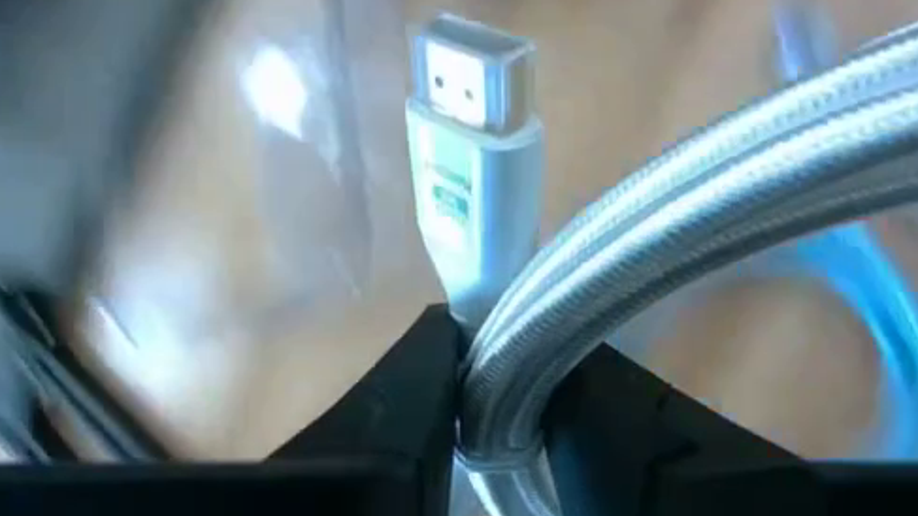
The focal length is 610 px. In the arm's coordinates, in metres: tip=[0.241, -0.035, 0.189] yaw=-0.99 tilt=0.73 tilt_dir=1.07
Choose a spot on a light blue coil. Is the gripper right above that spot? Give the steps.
Light blue coil: pixel (888, 328)
Spot straight below the gripper: (497, 337)
Error right in the image ≈ 0.111 m
Error up in the image ≈ 0.021 m
Image right, in the arm's axes = (cos(yaw), sin(yaw)) = (cos(-0.99), sin(-0.99)) = (0.549, -0.836)
Image up, in the arm's axes = (-sin(yaw), cos(yaw)) = (0.836, 0.549)
Move = error right · image right + error up · image up = 0.111 · (0.549, -0.836) + 0.021 · (0.836, 0.549) = (0.078, -0.081) m
New position = tip + move = (0.241, -0.035) + (0.078, -0.081) = (0.319, -0.116) m
Distance to move = √(0.078² + (-0.081)²) = 0.112 m
Lined up (within 0.02 m)? 0.112 ≥ 0.02, so no
